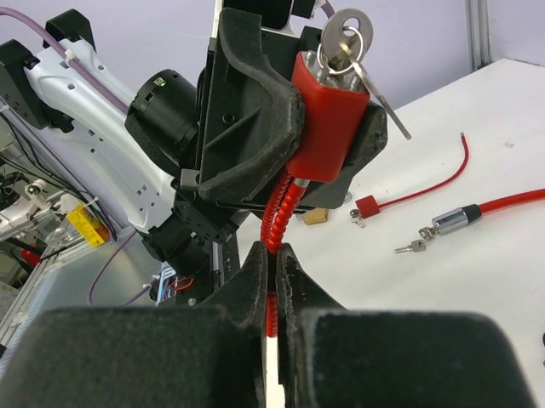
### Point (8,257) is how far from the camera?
1933 mm

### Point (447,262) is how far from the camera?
429 mm

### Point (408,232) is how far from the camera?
492 mm

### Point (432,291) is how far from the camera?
407 mm

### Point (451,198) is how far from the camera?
505 mm

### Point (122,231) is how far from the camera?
882 mm

